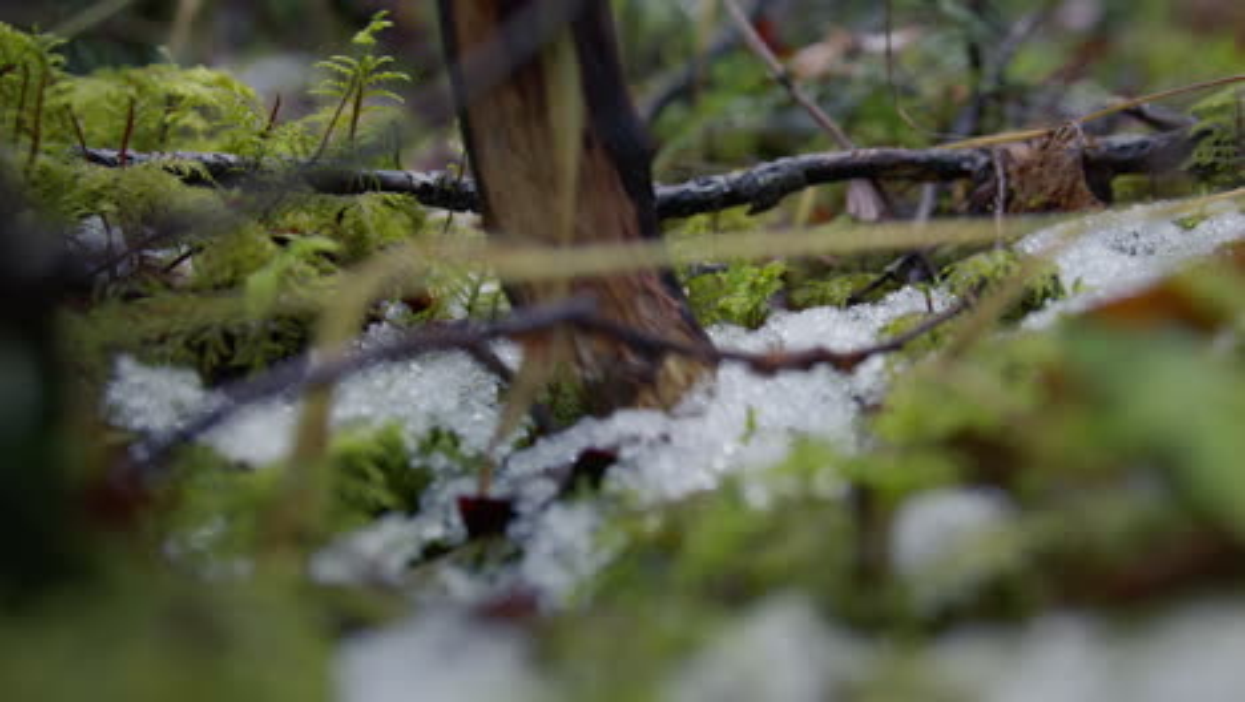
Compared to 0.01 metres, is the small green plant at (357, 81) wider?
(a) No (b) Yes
b
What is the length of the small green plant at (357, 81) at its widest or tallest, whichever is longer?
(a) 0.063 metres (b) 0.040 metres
b
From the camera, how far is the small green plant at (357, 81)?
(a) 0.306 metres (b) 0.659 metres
a
